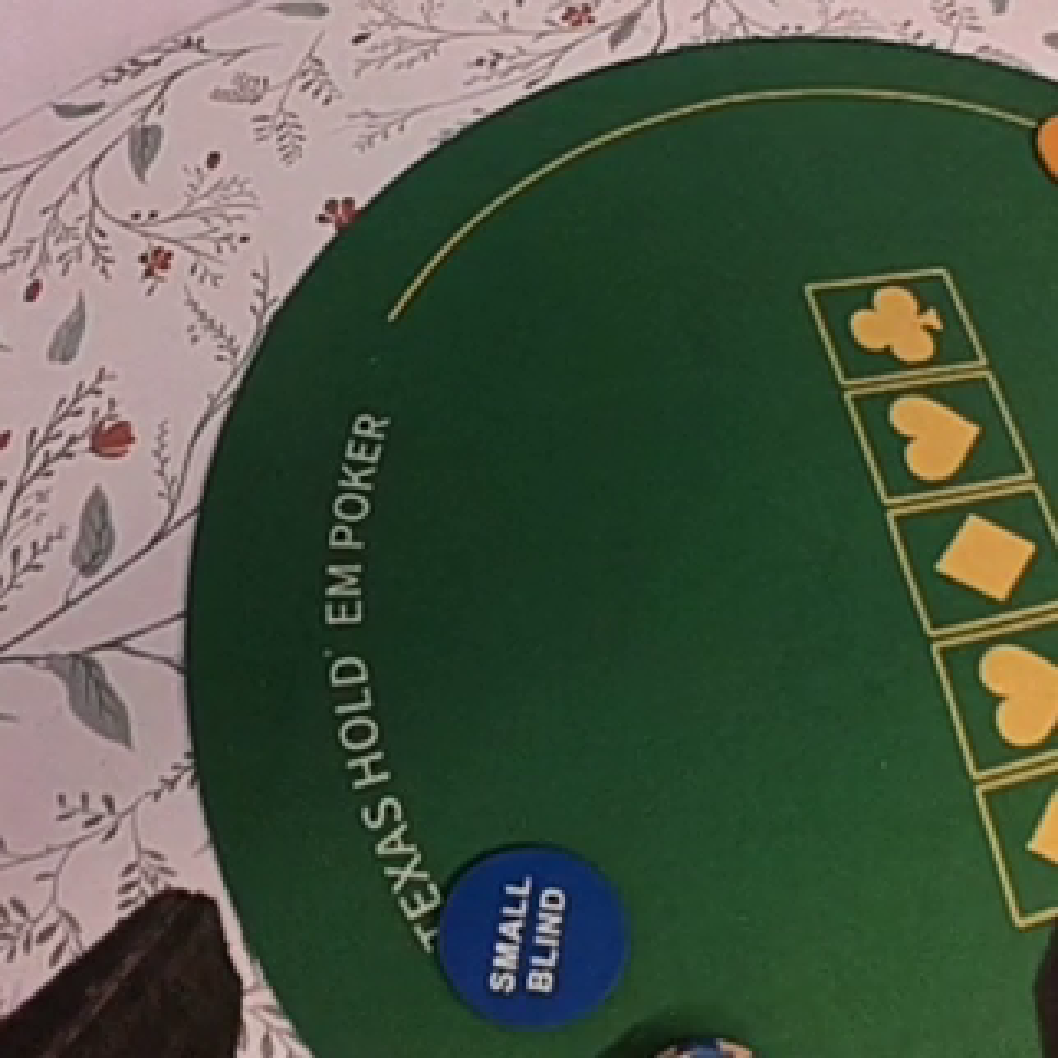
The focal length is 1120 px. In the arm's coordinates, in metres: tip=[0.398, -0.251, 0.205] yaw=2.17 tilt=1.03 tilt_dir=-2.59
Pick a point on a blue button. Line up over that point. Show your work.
Blue button: at (530, 924)
Spot straight below the gripper: (580, 1021)
Offset right in the image ≈ -0.013 m
Offset up in the image ≈ 0.025 m
Image right, in the arm's axes = (cos(yaw), sin(yaw)) = (cos(2.17), sin(2.17)) = (-0.564, 0.826)
Image up, in the arm's axes = (-sin(yaw), cos(yaw)) = (-0.826, -0.564)
Move = offset right × image right + offset up × image up = -0.013 × (-0.564, 0.826) + 0.025 × (-0.826, -0.564) = (-0.013, -0.025) m
Goal = tip + move = (0.398, -0.251) + (-0.013, -0.025) = (0.385, -0.276) m
Length of the move = √((-0.013)² + (-0.025)²) = 0.028 m
Lined up before moving (within 0.02 m)? 0.028 ≥ 0.02, so no
